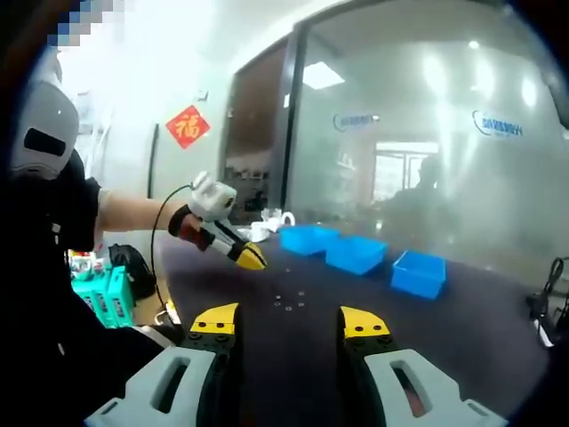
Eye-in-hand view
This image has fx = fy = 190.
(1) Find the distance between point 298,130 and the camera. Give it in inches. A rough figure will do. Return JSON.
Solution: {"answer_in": 38}
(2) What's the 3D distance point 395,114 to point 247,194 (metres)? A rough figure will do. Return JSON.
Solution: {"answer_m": 1.26}
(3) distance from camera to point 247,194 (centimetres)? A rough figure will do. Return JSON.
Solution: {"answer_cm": 155}
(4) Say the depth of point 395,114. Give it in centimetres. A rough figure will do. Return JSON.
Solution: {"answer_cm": 60}
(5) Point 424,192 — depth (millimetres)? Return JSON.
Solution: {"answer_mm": 562}
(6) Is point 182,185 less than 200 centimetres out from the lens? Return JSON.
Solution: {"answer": true}
